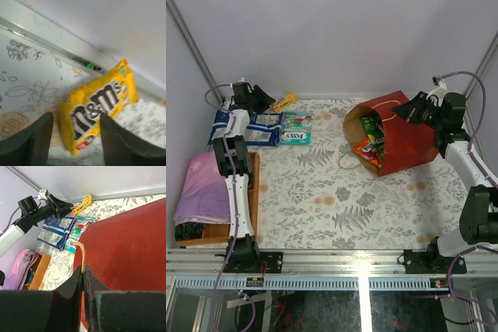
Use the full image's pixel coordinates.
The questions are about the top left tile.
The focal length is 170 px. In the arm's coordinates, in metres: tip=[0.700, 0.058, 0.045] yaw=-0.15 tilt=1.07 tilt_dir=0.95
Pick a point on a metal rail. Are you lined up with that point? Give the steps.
Metal rail: pixel (26, 32)
Where the gripper would land if it went straight down: (70, 114)
Offset right in the image ≈ -0.030 m
Offset up in the image ≈ 0.076 m
Image right, in the arm's axes = (cos(yaw), sin(yaw)) = (cos(-0.15), sin(-0.15)) = (0.989, -0.149)
Image up, in the arm's axes = (-sin(yaw), cos(yaw)) = (0.149, 0.989)
Move = offset right · image right + offset up · image up = -0.030 · (0.989, -0.149) + 0.076 · (0.149, 0.989) = (-0.018, 0.080) m
Target = tip + move = (0.700, 0.058) + (-0.018, 0.080) = (0.682, 0.138) m
Length of the move = √((-0.018)² + 0.080²) = 0.082 m
Lined up (within 0.02 m)? 0.082 ≥ 0.02, so no
